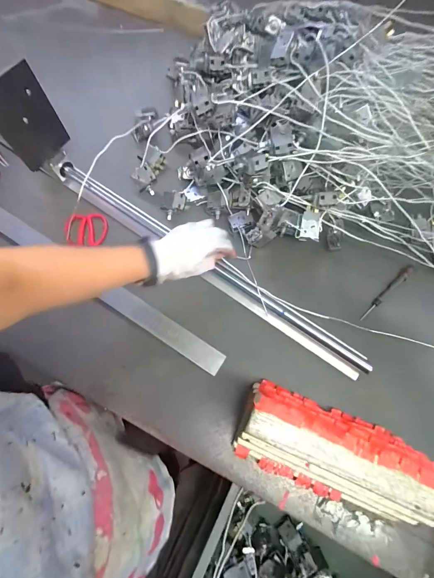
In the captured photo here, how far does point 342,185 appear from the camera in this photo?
508 millimetres

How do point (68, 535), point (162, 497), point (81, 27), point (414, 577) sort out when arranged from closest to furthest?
1. point (68, 535)
2. point (414, 577)
3. point (162, 497)
4. point (81, 27)

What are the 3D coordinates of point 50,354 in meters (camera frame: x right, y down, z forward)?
(-0.271, 0.106, 0.478)

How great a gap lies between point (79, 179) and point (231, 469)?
1.910 feet

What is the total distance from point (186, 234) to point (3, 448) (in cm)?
33.0

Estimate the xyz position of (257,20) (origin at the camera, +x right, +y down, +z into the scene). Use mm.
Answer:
(84, -561, 613)

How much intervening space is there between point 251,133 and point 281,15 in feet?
0.814

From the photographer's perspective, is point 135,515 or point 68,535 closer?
point 68,535

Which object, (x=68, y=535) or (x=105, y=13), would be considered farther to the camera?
(x=105, y=13)

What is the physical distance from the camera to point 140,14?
761mm

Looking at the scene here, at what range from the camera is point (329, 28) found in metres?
0.545

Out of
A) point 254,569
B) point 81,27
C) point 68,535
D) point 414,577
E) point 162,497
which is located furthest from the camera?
point 81,27

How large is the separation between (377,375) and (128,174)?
0.615 meters

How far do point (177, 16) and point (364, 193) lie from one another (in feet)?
2.197

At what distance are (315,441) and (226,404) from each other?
0.161m

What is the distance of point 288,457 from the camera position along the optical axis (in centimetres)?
35.9

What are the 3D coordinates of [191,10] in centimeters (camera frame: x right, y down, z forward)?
(-6.4, -68.6, 72.3)

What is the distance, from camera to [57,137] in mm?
538

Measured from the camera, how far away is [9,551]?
0.203 metres

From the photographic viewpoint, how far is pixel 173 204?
545mm

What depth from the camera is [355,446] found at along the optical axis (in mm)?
340

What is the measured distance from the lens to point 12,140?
0.496 m

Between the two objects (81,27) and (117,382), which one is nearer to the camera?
(117,382)
